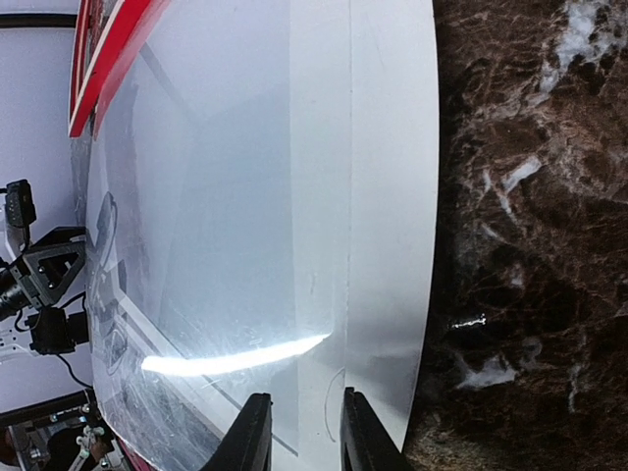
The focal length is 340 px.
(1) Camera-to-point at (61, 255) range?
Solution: 0.314 meters
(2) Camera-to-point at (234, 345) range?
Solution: 0.163 meters
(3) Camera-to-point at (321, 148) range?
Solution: 0.107 meters
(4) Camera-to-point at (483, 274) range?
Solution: 0.078 meters
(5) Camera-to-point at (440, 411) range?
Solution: 0.091 meters
